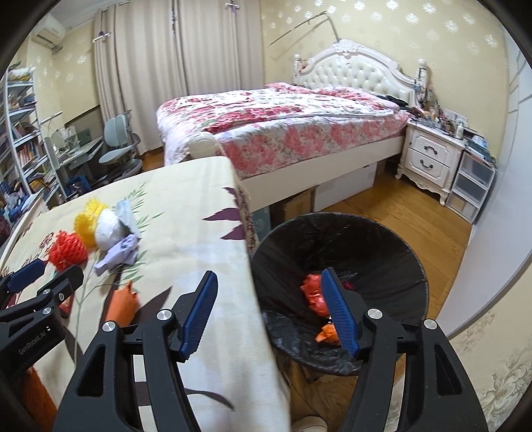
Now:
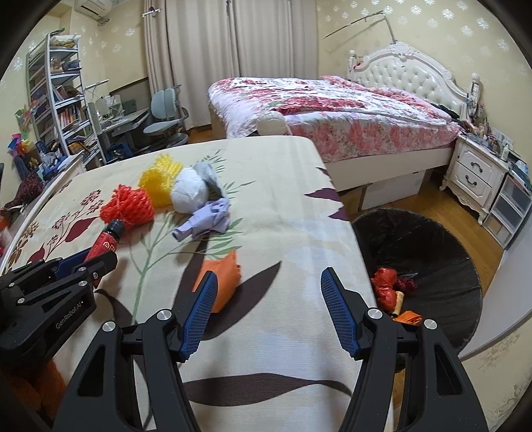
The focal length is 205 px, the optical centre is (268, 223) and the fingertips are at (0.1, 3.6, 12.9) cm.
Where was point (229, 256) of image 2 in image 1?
[126, 287]
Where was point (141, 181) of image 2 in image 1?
[75, 225]
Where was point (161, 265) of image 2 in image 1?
[91, 296]
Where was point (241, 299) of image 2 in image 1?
[140, 322]
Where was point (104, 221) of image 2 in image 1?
[53, 263]
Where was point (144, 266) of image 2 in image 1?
[81, 298]
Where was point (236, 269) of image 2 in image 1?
[131, 297]
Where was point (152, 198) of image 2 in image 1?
[84, 239]
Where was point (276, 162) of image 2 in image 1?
[187, 189]
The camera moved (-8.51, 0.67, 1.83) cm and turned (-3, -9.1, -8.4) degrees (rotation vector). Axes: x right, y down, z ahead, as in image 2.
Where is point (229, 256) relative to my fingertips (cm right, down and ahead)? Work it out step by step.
Match in image 1: (126, 287)
Lens distortion: too large to triangulate
Depth: about 16.2 cm
Right of the camera = (x - centre x) * depth / focal length = (229 - 268) * 16.2 / 205 = -3.1 cm
Down from the camera = (y - centre y) * depth / focal length = (256 - 223) * 16.2 / 205 = 2.6 cm
Offset = (right, down, depth) - fingertips = (-3.1, 2.6, 16.2) - (0.1, 3.6, 12.9) = (-3.2, -1.0, 3.3) cm
If I closed now, would that point be between the fingertips? no
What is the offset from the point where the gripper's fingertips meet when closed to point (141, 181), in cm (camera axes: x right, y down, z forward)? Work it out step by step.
Match in image 1: (75, 225)
Lens distortion: too large to triangulate
Depth: about 22.1 cm
Right of the camera: about -16.3 cm
Down from the camera: about -5.4 cm
Offset = (right, down, depth) - fingertips = (-16.3, -5.4, 22.1) - (0.1, 3.6, 12.9) = (-16.4, -9.0, 9.2) cm
If I closed now, would that point be between the fingertips? no
